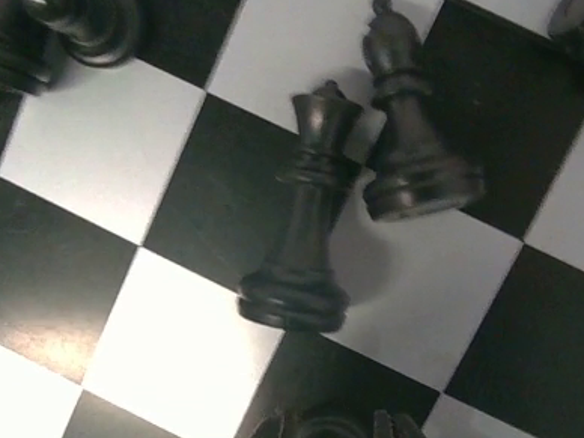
Input: What's the straight distance from point (417,345) over to point (181,267) in cm? Return JSON.
Output: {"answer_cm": 4.6}
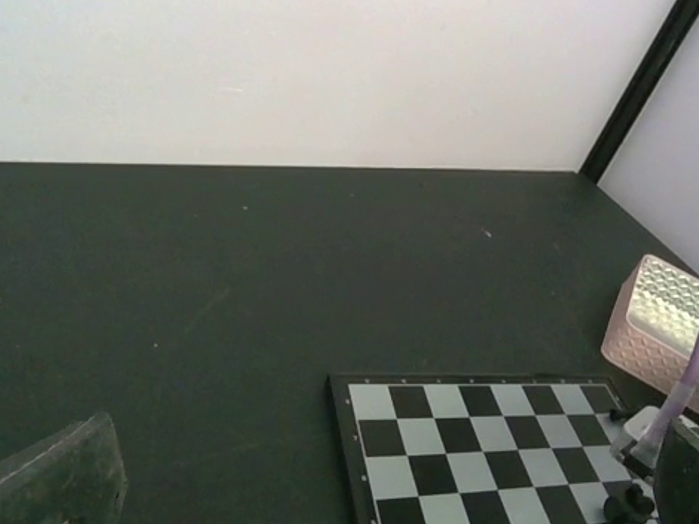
Input: What's the straight distance from point (350,173) over to point (127,389) in cm? Return JSON.
Output: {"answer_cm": 41.0}
